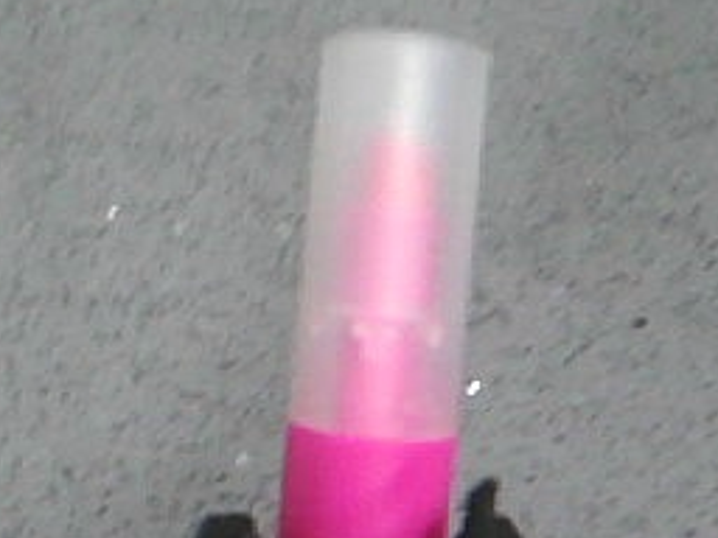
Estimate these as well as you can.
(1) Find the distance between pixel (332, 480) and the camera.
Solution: 106 mm
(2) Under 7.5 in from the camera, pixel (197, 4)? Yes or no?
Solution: No
